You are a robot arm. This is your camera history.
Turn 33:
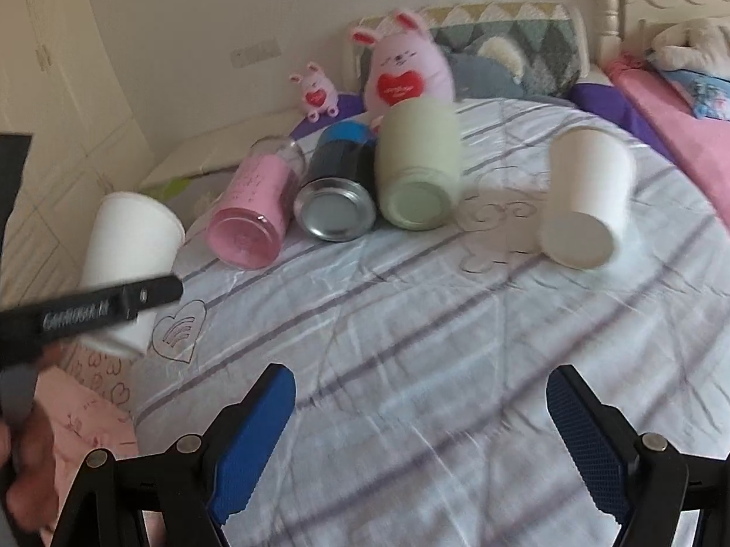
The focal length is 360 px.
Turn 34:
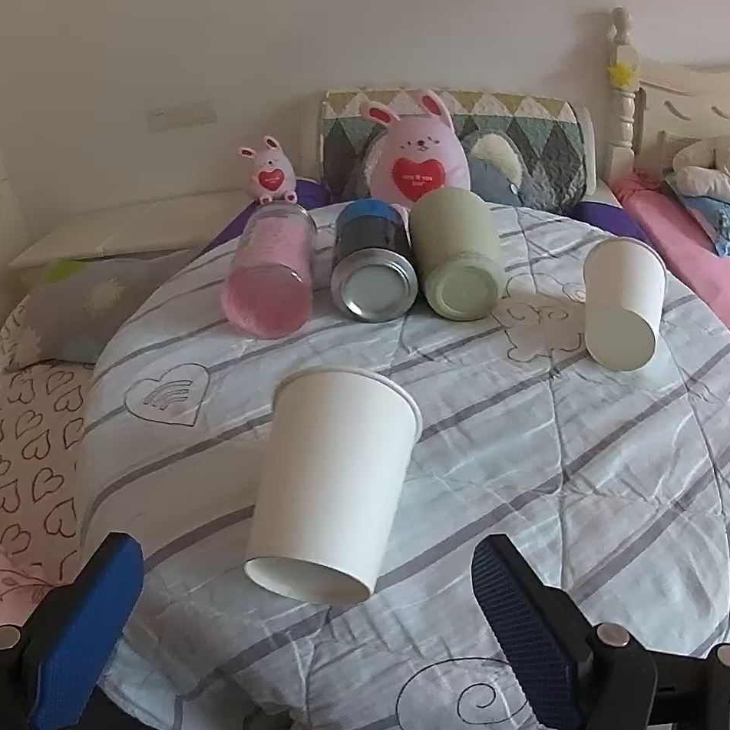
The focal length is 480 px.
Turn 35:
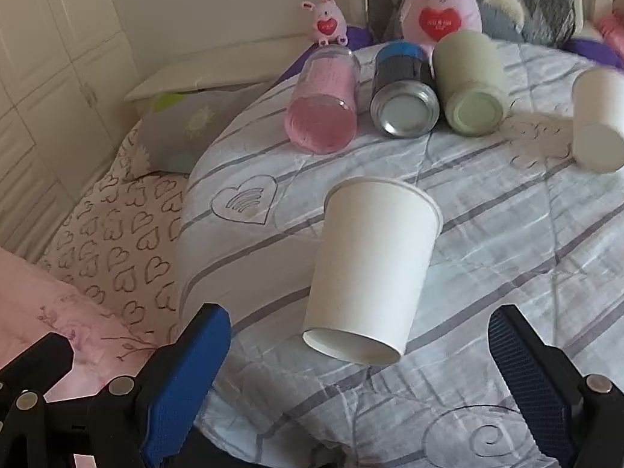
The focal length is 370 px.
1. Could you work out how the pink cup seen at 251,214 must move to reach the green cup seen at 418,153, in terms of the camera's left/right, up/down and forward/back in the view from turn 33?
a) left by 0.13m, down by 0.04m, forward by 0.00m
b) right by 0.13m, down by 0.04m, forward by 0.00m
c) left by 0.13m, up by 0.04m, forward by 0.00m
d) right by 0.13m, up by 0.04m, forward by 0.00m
d
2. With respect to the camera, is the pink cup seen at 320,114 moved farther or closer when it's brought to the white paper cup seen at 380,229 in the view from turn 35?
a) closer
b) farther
a
